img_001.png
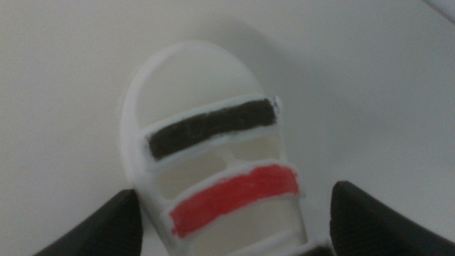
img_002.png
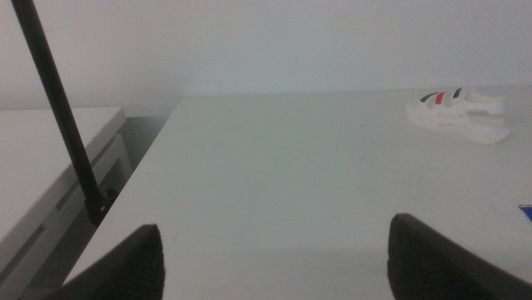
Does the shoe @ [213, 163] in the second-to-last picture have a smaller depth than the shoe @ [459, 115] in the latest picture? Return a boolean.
true
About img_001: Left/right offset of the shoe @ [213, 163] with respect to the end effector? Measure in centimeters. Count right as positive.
-0.9
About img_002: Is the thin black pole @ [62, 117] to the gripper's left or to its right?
left
